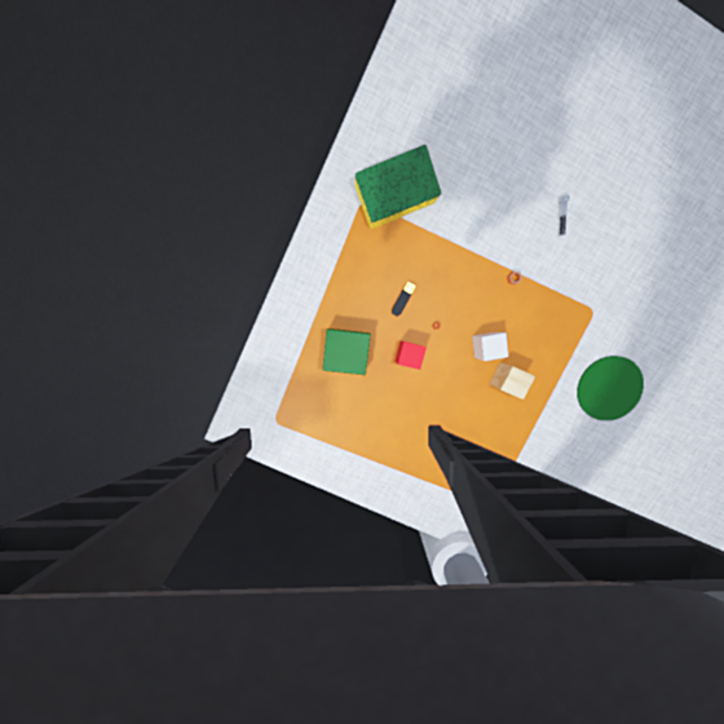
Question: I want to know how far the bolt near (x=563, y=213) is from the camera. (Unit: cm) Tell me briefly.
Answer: Approximately 37.5cm.

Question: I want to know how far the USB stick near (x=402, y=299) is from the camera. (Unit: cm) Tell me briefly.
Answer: Approximately 38.4cm.

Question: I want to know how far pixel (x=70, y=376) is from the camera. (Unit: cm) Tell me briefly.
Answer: Approximately 116.2cm.

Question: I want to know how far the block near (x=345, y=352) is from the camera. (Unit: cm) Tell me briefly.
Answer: Approximately 36.7cm.

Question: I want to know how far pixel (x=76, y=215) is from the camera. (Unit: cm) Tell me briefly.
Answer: Approximately 107.1cm.

